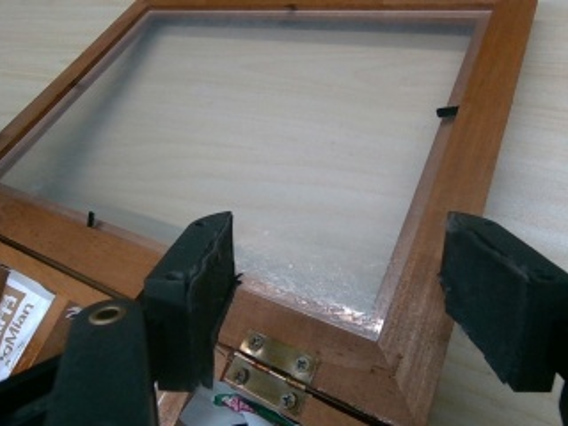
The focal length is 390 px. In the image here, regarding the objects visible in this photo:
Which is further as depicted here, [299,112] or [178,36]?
[178,36]

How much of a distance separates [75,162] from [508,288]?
0.867ft

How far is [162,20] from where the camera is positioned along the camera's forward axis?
28.0cm

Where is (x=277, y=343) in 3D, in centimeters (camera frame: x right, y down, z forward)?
(-0.2, 3.8, 11.1)

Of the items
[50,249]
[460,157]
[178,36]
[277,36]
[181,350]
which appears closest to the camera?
[181,350]

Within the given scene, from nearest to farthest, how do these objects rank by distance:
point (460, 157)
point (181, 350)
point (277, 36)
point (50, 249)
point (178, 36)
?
point (181, 350)
point (460, 157)
point (50, 249)
point (277, 36)
point (178, 36)

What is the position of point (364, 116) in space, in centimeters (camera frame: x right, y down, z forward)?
(4.1, -4.8, 19.1)

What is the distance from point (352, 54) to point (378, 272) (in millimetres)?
124

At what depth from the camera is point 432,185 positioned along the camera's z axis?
0.129m

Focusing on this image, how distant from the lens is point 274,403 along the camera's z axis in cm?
10.3

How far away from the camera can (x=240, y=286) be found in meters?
0.126

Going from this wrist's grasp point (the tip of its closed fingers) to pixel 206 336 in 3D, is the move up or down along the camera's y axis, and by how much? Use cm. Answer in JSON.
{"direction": "down", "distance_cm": 1.7}

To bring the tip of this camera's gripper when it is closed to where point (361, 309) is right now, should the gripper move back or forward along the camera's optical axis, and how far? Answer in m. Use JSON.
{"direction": "forward", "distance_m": 0.043}

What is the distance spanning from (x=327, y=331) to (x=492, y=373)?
0.068 meters

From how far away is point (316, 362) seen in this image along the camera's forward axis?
4.13 inches

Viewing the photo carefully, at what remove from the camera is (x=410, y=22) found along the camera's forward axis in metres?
0.192

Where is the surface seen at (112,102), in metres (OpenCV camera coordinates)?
(-0.117, -0.076, 0.271)

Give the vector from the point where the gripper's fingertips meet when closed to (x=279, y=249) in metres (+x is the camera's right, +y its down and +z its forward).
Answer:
(-0.017, 0.010, 0.067)

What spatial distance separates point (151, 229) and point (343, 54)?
14.3cm

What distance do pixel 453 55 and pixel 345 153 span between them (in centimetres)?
7.3

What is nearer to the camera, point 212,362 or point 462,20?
point 212,362

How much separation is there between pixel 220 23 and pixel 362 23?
10.1 cm

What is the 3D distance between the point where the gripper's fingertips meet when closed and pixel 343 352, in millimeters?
32

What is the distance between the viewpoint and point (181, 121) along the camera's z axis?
0.778ft

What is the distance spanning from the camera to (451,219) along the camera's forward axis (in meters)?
0.090

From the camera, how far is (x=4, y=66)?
34.9cm

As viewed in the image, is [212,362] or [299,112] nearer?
[212,362]
